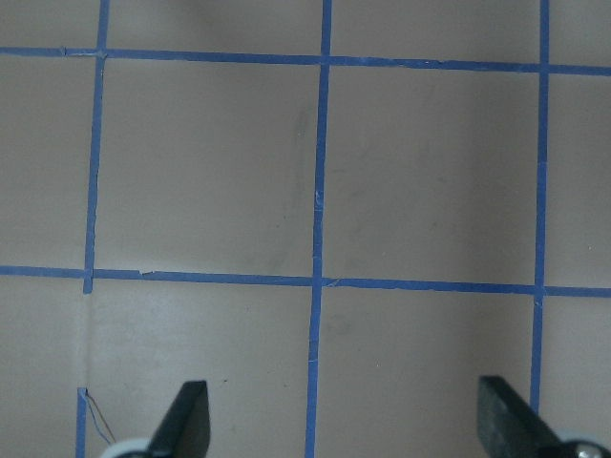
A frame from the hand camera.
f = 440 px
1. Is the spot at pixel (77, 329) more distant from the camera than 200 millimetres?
Yes.
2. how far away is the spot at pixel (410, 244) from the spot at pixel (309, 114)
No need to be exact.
Approx. 178 millimetres.
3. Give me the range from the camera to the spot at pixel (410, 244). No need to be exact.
Approx. 479 millimetres.
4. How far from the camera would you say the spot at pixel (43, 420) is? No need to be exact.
Approx. 478 millimetres.
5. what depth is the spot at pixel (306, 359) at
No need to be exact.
Approx. 478 millimetres.
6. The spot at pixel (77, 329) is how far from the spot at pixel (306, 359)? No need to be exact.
Approx. 250 millimetres.
